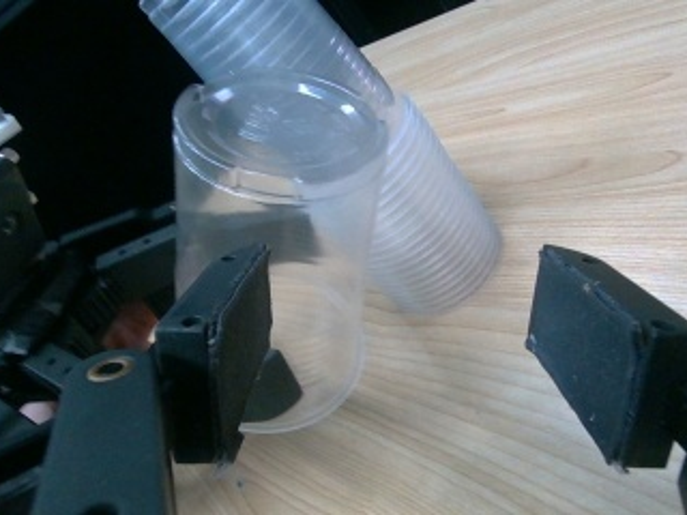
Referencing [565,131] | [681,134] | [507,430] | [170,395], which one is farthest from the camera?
[565,131]

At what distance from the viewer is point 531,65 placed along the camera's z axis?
0.331 metres

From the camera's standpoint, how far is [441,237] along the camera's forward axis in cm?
21.0

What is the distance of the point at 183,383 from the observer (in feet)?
0.224

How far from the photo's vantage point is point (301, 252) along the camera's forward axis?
0.123 m

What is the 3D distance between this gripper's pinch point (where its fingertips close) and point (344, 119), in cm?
4.6

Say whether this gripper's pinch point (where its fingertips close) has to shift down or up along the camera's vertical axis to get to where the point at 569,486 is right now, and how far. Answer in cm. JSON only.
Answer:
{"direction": "down", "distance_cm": 7.1}

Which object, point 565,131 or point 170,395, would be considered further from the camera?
point 565,131

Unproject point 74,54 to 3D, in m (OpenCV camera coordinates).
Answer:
(-0.456, -0.344, 0.796)

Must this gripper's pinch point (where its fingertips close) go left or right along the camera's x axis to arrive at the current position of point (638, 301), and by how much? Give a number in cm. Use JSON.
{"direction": "right", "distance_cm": 3.6}

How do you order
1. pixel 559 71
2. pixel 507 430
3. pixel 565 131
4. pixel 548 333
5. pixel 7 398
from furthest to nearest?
pixel 559 71 → pixel 565 131 → pixel 507 430 → pixel 7 398 → pixel 548 333

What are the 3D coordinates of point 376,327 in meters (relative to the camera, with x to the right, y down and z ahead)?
(0.019, 0.039, 0.263)

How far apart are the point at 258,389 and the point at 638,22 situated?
0.321 metres

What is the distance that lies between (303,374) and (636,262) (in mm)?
147

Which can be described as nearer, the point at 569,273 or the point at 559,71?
the point at 569,273

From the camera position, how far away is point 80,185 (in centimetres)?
85.0

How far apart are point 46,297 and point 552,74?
0.316 metres

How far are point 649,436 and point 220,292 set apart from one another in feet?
0.234

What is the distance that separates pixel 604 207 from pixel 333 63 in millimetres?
143

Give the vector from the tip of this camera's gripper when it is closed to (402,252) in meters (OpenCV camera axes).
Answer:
(0.015, -0.009, 0.099)

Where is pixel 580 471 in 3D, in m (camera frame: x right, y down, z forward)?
(0.081, 0.073, 0.156)

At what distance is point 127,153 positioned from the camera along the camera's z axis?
2.910 ft

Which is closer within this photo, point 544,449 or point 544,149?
point 544,449

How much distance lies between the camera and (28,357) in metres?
0.151

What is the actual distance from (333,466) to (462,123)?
9.79 inches

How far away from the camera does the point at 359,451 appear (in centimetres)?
21.8

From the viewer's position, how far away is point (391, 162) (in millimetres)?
187
